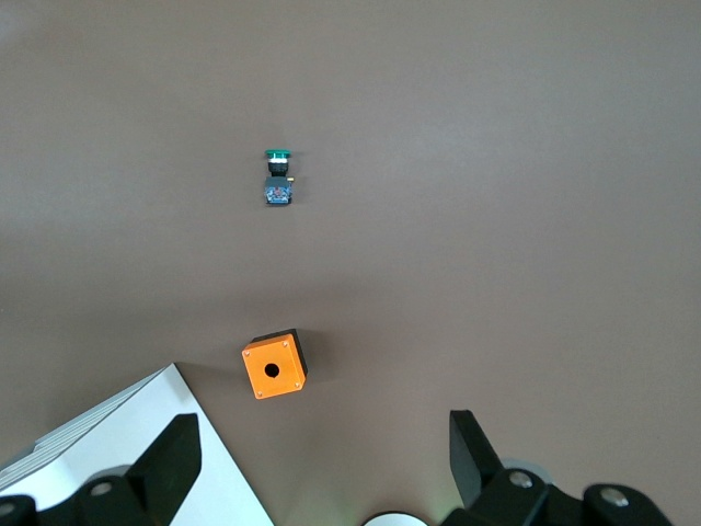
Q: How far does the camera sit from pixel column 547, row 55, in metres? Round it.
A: approximately 0.60 metres
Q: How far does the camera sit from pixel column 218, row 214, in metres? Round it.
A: approximately 0.66 metres
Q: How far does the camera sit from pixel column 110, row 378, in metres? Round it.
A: approximately 0.71 metres
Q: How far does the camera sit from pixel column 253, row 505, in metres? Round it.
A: approximately 0.71 metres
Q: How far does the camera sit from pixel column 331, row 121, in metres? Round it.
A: approximately 0.63 metres
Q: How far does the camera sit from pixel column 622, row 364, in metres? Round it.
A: approximately 0.66 metres
